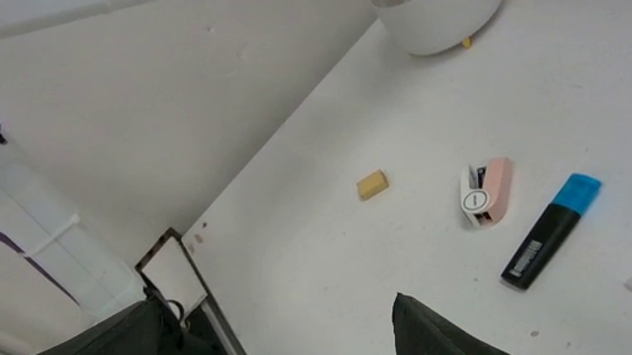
In photo terms, if a rope tied to the white cup is pulled rightwards, does the white cup move toward the centre or away from the centre? away from the centre
Which side edge of the image, left or right, would the white cup reach first if pushed sideways along the shortest route out? right
